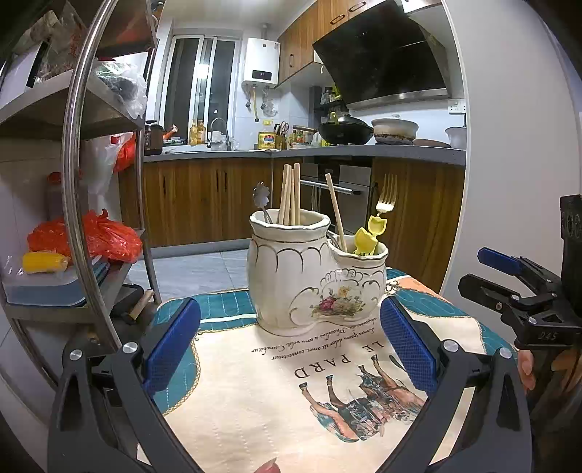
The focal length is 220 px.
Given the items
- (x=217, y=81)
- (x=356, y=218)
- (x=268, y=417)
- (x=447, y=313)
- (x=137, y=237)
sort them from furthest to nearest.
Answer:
(x=217, y=81), (x=356, y=218), (x=137, y=237), (x=447, y=313), (x=268, y=417)

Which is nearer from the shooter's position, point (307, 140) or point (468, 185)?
point (468, 185)

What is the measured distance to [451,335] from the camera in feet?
0.72

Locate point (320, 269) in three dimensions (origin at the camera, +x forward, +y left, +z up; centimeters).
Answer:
(22.1, -3.2, -3.1)

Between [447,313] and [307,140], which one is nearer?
[447,313]

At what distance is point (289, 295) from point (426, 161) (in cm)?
61.0

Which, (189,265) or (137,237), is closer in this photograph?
(137,237)

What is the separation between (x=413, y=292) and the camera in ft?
1.09

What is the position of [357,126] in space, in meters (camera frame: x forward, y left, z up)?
(1.129, -0.394, 0.652)

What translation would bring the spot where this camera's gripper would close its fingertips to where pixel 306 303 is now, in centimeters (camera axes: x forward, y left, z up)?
(9.1, -1.8, -3.1)

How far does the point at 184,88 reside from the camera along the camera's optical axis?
171.0 centimetres

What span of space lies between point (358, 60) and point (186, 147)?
5.383 ft

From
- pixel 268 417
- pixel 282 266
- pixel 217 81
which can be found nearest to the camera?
pixel 268 417

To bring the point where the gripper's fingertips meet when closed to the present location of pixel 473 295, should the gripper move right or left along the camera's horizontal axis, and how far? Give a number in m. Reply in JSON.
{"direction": "right", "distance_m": 0.136}

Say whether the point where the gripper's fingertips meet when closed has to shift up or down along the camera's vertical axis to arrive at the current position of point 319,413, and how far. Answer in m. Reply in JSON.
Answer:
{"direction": "down", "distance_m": 0.112}

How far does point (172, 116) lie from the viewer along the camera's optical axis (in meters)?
1.77

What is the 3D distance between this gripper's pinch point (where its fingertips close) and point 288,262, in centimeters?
7.8

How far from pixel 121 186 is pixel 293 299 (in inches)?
64.78

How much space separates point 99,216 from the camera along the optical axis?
0.47 m

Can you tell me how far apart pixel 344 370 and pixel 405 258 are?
1.951ft

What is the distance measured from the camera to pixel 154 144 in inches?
53.98

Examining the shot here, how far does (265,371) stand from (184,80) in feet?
8.26

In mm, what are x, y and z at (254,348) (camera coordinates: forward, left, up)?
(218, 37, -117)

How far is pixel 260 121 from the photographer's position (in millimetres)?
2011

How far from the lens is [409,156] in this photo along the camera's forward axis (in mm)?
586

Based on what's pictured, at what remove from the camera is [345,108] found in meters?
1.54

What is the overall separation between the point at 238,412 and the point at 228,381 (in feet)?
0.12
